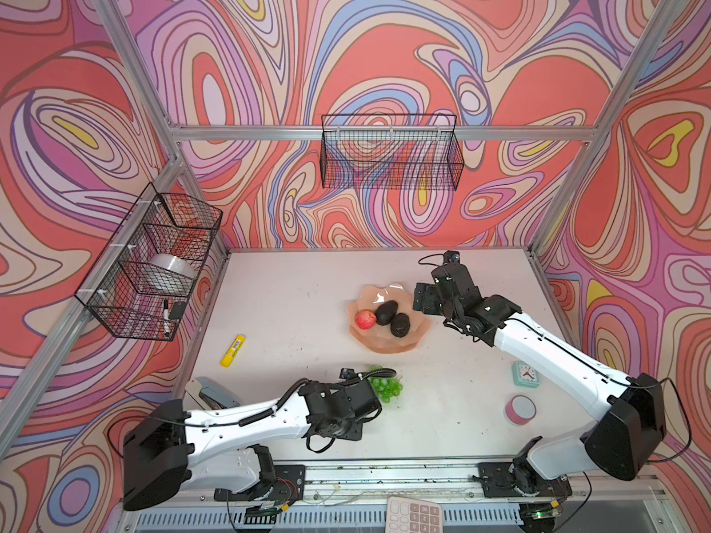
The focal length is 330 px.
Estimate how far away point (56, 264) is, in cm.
59.3
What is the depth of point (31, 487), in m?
0.54
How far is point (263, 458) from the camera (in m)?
0.66
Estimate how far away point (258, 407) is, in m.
0.50
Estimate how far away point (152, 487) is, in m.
0.41
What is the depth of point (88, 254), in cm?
66.7
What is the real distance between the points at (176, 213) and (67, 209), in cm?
38.0
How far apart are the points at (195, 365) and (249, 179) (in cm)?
59.5
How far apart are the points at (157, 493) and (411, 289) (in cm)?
87.0
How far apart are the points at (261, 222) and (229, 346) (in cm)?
46.3
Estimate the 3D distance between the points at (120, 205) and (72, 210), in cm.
12.8
